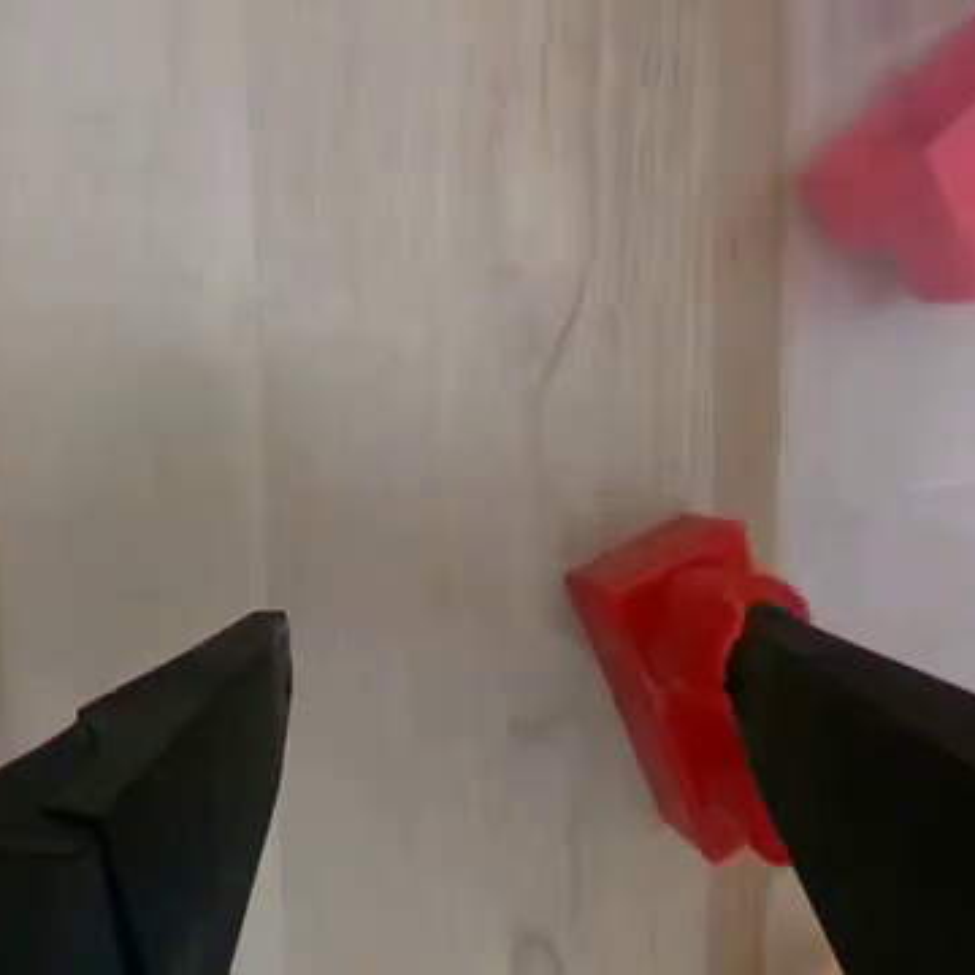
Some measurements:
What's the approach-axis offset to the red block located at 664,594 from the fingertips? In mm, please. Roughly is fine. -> 54 millimeters.
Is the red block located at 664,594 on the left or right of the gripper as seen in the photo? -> Right.
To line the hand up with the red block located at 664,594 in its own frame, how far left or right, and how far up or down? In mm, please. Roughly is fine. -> 36 millimeters to the right / 22 millimeters down.
